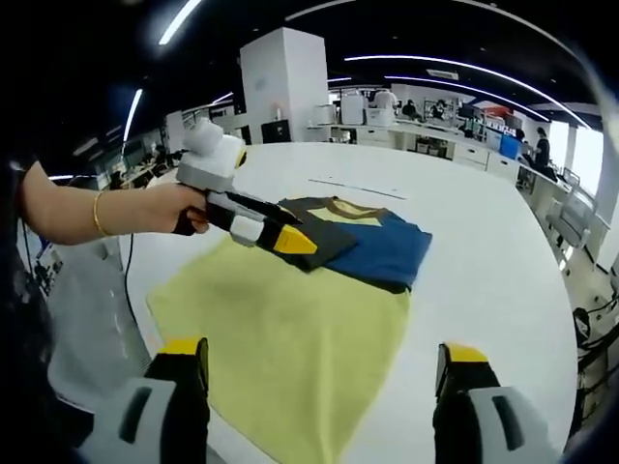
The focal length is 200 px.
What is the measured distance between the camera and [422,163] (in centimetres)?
68.7

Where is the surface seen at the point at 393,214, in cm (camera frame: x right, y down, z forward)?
(15.2, -6.8, 39.6)

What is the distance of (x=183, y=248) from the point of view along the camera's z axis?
37.5 centimetres

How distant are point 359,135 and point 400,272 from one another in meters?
2.319

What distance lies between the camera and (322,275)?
0.284 m

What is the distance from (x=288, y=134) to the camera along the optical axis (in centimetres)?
245.2

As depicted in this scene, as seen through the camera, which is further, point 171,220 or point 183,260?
point 183,260

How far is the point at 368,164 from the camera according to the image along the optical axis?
681 millimetres

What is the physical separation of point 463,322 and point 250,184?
677 mm

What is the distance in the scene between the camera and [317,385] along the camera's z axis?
16.2 centimetres

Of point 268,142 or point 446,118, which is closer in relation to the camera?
point 268,142

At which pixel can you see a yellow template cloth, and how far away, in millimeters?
[290,348], 196 millimeters

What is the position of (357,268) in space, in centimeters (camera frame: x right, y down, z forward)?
(5.4, 3.0, 28.6)

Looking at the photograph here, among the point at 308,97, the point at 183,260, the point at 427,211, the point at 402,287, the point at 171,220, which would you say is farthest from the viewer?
the point at 308,97

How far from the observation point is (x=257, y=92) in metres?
2.375

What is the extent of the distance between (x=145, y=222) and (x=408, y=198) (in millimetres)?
517

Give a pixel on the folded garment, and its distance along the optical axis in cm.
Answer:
[363,237], 34.2 cm

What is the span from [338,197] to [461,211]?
12.24 inches

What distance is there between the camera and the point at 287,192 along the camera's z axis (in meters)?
0.537
